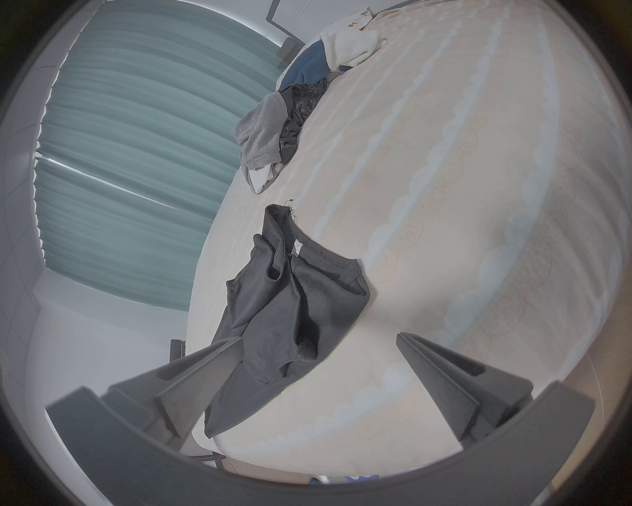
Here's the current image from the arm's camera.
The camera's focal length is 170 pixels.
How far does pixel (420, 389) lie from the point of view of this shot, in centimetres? The depth is 7.4 centimetres.
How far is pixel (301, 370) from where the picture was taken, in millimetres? The depth is 138 millimetres.
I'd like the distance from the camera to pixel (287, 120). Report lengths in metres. Close to 0.333 metres.
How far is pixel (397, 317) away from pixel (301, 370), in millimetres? Around 100 millimetres, point to point.
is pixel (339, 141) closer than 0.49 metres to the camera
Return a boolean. True
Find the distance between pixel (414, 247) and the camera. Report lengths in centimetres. Its depth is about 10.5 centimetres.
